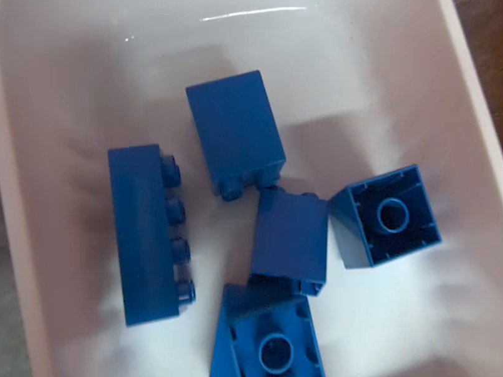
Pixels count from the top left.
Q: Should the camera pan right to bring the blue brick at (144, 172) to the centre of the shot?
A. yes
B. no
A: B. no
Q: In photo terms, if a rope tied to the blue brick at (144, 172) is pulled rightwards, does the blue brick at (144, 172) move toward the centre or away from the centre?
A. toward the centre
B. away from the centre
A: A. toward the centre
